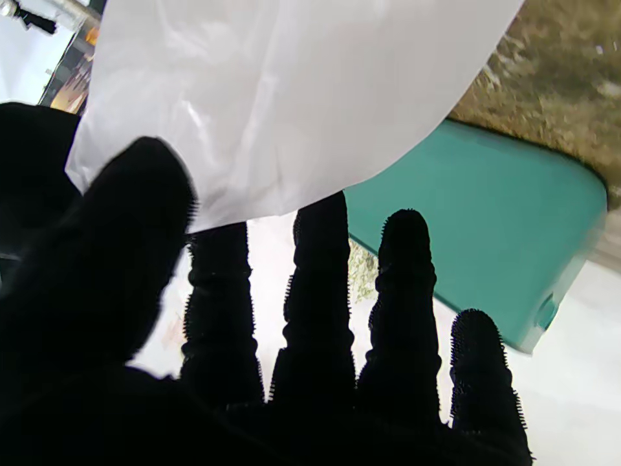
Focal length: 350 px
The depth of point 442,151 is 32.8 centimetres.
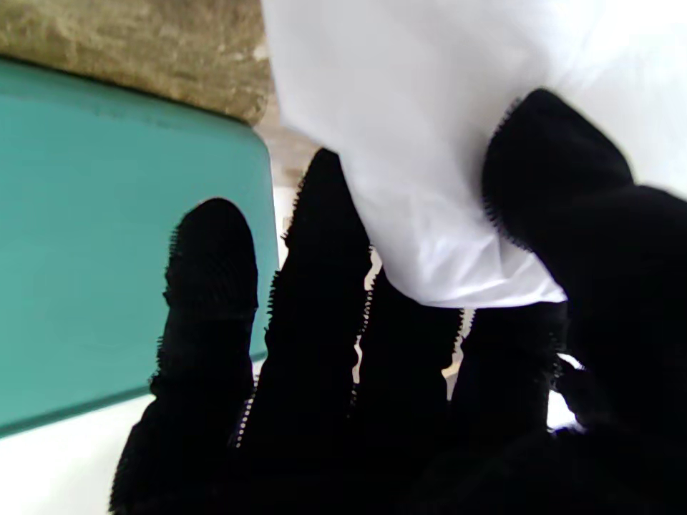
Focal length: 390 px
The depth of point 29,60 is 17.5 centimetres.
